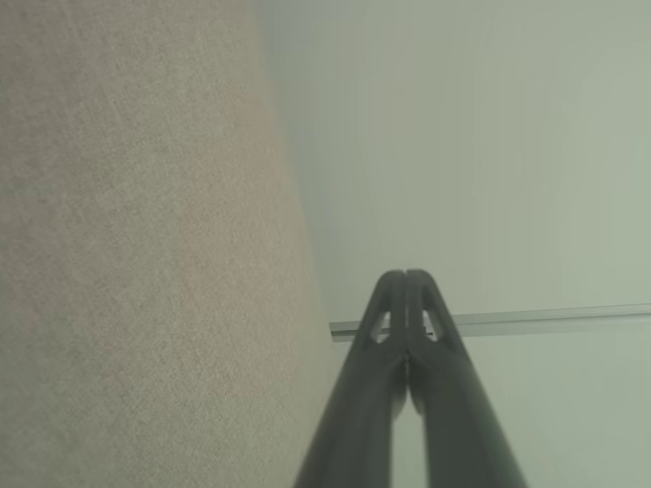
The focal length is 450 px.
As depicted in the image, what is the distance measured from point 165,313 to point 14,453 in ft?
0.29

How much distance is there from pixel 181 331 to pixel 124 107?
0.12 meters

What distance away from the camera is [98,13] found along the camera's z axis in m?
0.22

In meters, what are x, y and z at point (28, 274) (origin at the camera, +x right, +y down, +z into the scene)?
(-0.105, 0.011, 0.179)

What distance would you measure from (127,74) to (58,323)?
0.12 metres

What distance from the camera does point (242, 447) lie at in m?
0.31

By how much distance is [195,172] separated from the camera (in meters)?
0.28

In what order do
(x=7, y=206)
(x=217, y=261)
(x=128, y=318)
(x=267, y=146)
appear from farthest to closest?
(x=267, y=146), (x=217, y=261), (x=128, y=318), (x=7, y=206)

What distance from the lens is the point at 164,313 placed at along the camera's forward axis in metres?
0.25

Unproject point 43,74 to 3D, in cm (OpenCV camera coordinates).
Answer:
(-10.5, -6.4, 18.8)

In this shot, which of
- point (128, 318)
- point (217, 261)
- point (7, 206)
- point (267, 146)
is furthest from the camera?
point (267, 146)

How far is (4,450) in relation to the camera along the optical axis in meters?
0.17

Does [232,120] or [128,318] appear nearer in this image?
[128,318]

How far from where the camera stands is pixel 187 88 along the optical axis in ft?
0.93

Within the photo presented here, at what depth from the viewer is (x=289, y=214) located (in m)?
0.46

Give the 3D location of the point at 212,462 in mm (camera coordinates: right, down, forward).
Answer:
(-66, 131, 279)

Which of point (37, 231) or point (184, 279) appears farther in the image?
point (184, 279)

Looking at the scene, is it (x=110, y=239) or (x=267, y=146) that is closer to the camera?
(x=110, y=239)

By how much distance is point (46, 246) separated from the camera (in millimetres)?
186

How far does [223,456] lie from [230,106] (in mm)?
238

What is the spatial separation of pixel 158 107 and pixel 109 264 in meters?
0.09

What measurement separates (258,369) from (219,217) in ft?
0.39

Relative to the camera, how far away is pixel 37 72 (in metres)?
0.19
